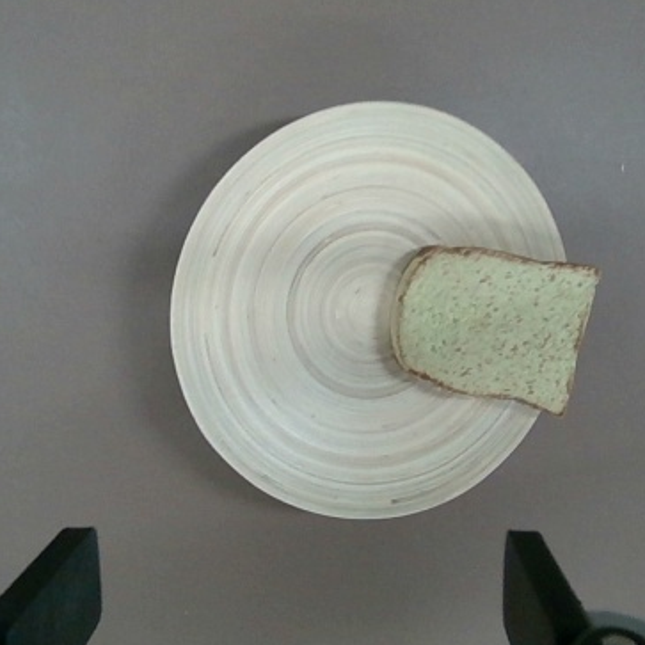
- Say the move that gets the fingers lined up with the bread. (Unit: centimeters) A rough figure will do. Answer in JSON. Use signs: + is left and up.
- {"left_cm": -12, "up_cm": 2}
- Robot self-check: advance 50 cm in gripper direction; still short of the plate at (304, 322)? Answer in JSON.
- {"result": false}
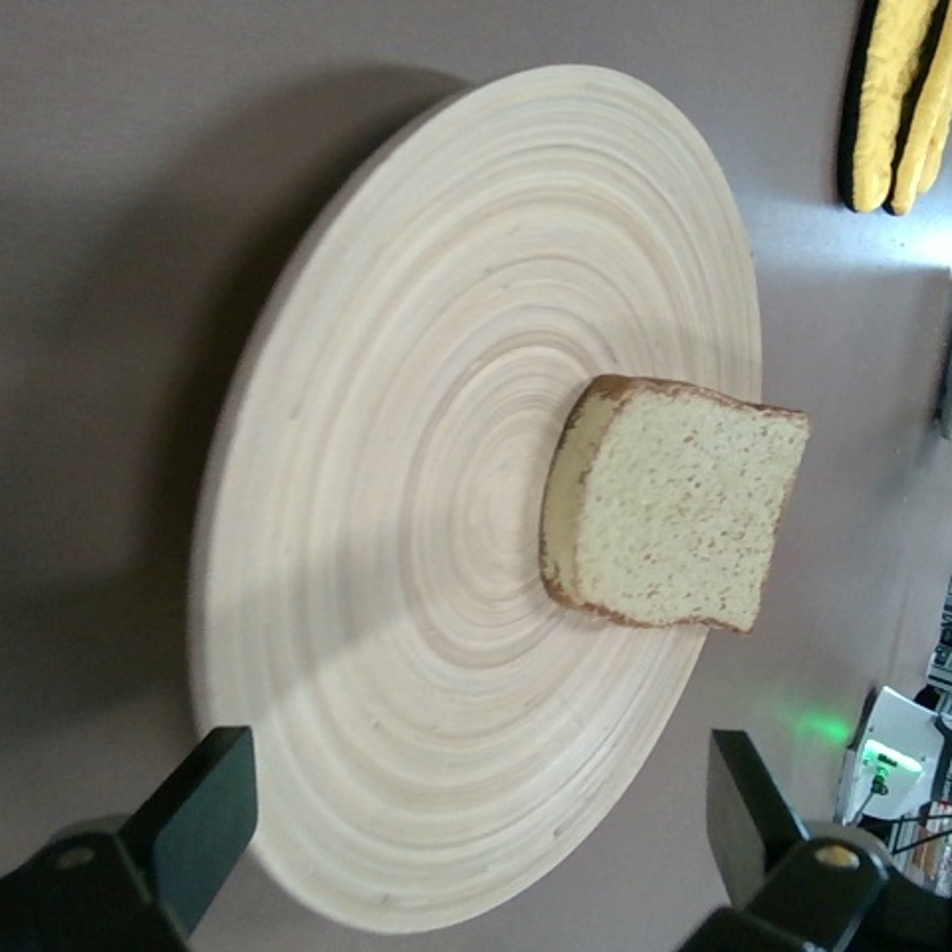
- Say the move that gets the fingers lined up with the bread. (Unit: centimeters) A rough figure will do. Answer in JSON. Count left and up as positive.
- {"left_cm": -7, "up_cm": 4}
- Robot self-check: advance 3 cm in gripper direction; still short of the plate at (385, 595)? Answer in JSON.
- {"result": true}
